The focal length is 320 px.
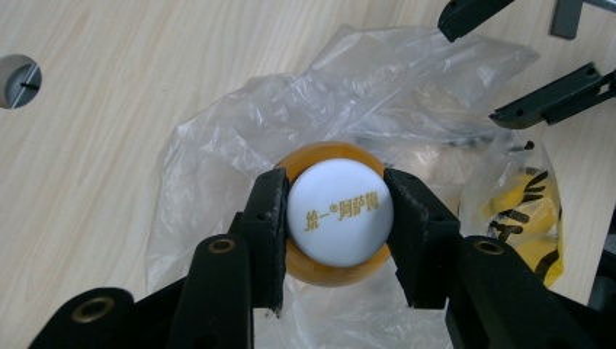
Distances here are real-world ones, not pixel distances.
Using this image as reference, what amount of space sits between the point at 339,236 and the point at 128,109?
25.2cm

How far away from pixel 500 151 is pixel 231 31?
0.241m

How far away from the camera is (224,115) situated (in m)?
0.212

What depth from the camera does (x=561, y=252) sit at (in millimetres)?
202

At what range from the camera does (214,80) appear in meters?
0.271

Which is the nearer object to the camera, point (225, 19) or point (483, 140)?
point (483, 140)

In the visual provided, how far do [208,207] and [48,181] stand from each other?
154 millimetres

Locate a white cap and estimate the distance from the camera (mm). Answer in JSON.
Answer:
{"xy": [337, 211], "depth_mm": 90}

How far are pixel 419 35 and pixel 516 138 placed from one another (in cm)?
10.9

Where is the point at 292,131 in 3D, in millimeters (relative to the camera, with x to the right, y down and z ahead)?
(-10, -29, 215)

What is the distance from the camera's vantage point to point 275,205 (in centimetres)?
8.2

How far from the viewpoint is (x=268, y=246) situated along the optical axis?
0.075 m

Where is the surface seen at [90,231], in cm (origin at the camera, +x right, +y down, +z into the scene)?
(-17.9, 4.7, 25.8)

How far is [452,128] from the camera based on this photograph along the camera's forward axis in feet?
0.803

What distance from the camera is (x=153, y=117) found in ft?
0.878

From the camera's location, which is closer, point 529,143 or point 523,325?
point 523,325

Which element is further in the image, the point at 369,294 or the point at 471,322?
the point at 369,294

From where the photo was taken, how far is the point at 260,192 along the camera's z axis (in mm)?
89
